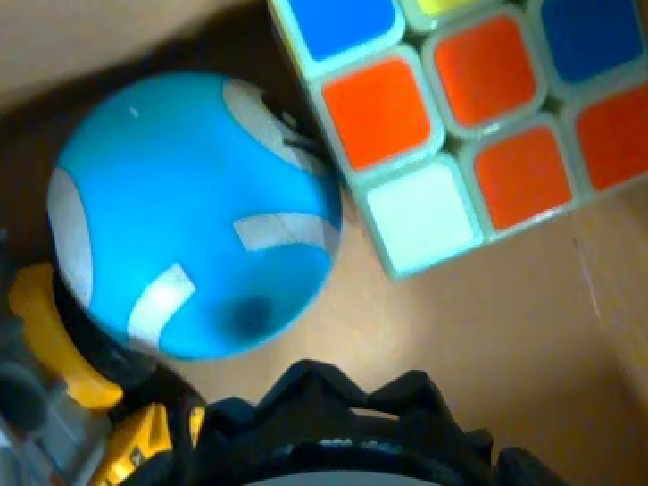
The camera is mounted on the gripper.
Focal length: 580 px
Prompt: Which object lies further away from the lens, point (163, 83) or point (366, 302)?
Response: Point (366, 302)

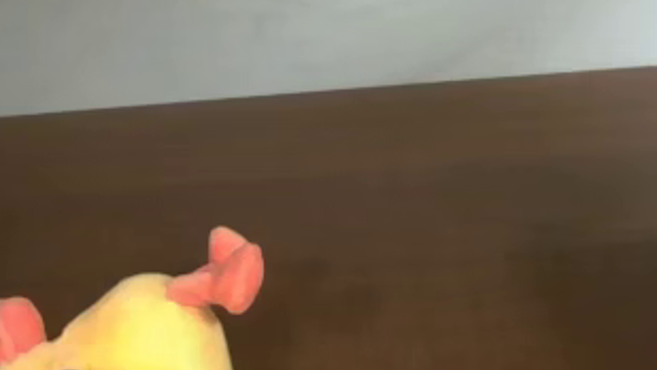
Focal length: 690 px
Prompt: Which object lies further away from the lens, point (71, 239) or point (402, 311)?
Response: Point (71, 239)

